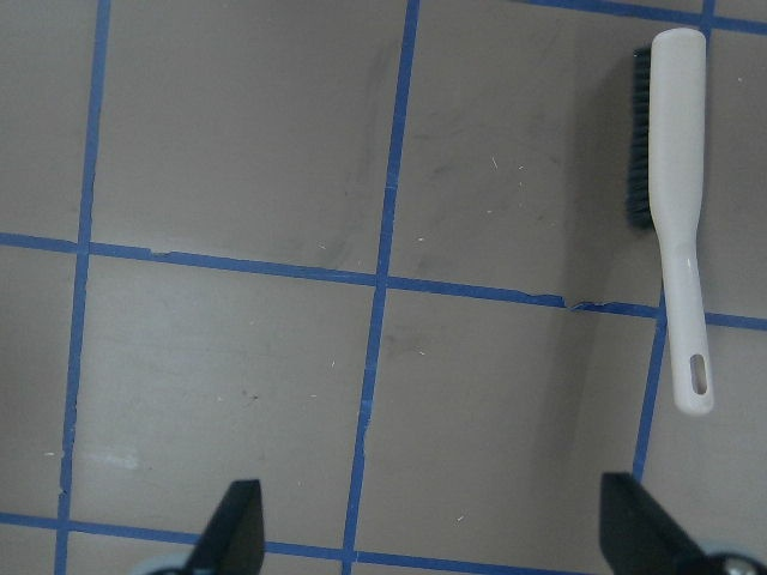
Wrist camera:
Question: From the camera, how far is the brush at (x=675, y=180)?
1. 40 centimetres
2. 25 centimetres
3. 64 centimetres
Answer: 1

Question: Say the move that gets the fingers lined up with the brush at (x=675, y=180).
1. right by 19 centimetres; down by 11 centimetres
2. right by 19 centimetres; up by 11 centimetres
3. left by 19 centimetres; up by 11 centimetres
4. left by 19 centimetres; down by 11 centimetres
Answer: 2

